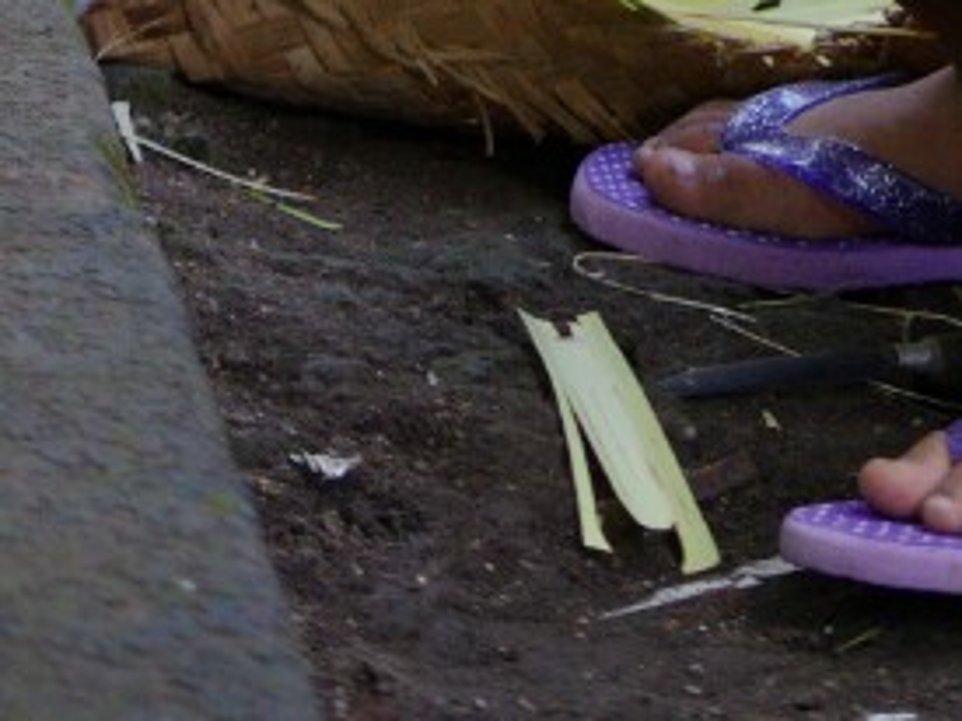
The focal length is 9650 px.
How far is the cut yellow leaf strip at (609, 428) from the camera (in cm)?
377.9
